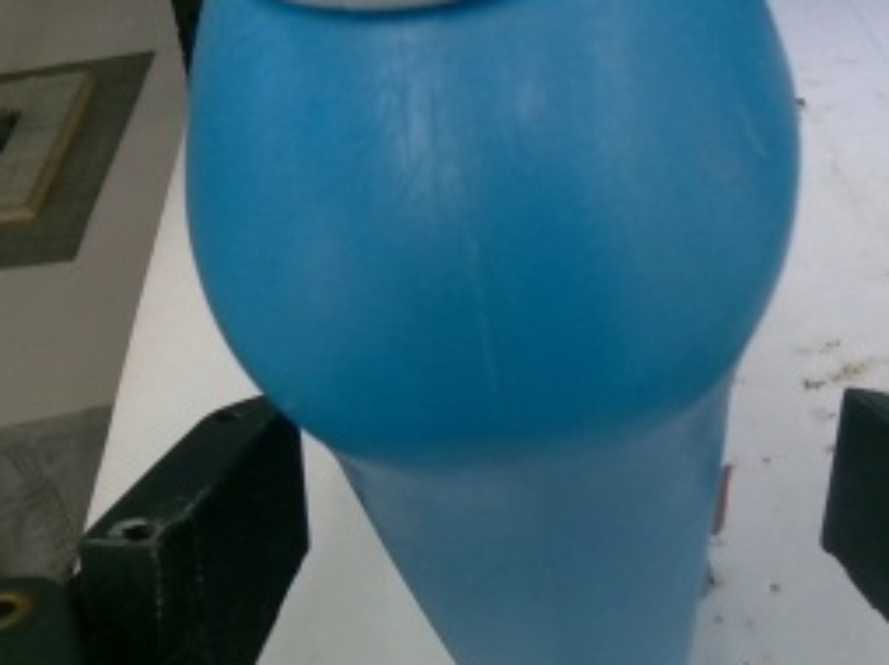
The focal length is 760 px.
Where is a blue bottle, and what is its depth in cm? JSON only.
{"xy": [495, 166], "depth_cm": 4.6}
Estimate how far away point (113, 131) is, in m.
1.476
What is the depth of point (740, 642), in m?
0.188
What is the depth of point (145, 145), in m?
1.439
